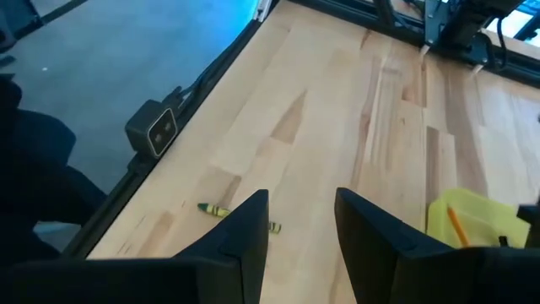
Prompt: The orange pencil sideways from the fingers: how far?
Response: Maybe 20.8 cm to the right.

Prompt: How much more must the gripper move forward for its fingers to be level with the orange pencil?
Response: 17.7 cm ahead.

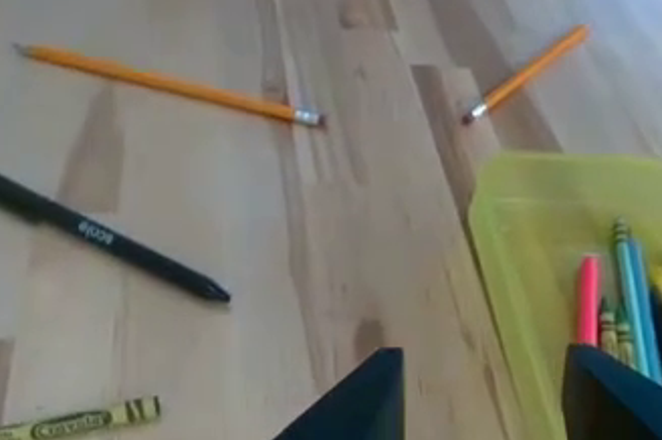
Prompt: The black pen seen at (11, 196) sideways from the fingers: how far?
Response: Maybe 21.1 cm to the left.

Prompt: How much more must the gripper move forward for its fingers to be level with the orange pencil seen at (99, 67)?
Response: 30.9 cm ahead.

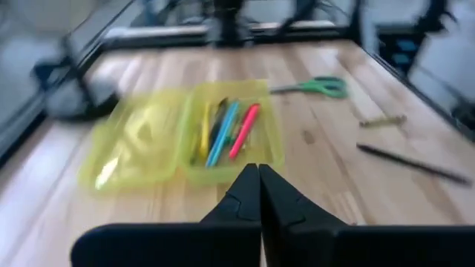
Prompt: The black pen seen at (433, 170) sideways from the fingers: how far?
Response: Maybe 26.6 cm to the right.

Prompt: How much more must the gripper move forward for its fingers to be level with the black pen seen at (433, 170)?
Response: 20.7 cm ahead.

